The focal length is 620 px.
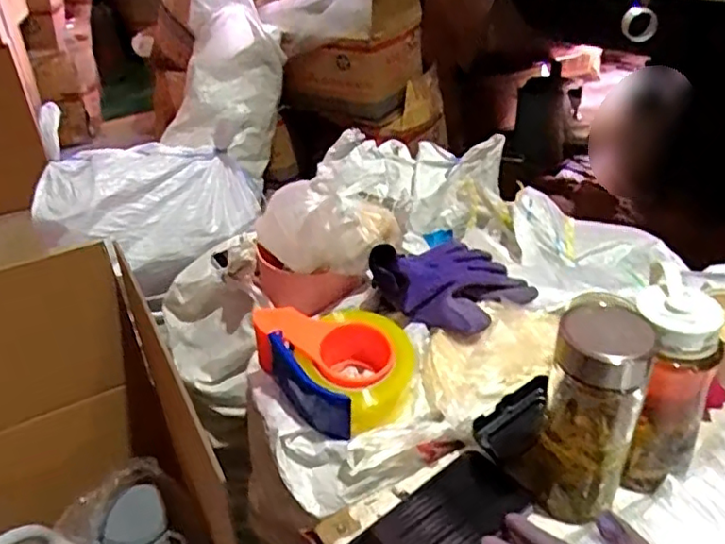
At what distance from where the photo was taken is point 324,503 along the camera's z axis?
2.016 ft

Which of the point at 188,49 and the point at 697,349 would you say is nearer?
the point at 697,349

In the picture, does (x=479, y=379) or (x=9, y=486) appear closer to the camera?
(x=479, y=379)

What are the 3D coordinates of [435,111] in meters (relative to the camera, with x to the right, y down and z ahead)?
(0.272, -0.595, 2.309)

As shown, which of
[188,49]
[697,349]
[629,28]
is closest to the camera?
[697,349]

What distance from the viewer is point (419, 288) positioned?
26.86 inches

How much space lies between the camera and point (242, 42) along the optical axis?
1.81 metres

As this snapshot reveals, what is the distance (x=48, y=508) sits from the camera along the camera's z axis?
0.98 metres

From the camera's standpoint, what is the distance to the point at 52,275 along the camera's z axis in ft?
2.87

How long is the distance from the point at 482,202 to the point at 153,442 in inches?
27.32

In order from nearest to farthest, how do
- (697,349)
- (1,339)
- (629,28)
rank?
1. (697,349)
2. (1,339)
3. (629,28)

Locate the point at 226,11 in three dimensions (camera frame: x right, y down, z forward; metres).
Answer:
(-0.394, -0.752, 1.794)

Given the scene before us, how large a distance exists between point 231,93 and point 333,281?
51.97 inches

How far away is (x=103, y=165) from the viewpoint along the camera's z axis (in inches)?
37.95

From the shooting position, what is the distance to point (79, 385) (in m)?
1.00

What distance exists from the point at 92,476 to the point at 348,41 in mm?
1419

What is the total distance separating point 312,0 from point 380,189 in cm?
112.5

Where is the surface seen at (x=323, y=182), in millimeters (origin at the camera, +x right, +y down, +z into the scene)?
(-44, -100, 693)

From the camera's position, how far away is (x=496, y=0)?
223.1cm

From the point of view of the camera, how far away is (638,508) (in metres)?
0.55

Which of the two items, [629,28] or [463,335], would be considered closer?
[463,335]

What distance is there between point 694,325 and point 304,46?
176.1 centimetres

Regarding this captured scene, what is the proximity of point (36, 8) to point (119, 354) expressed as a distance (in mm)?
1607
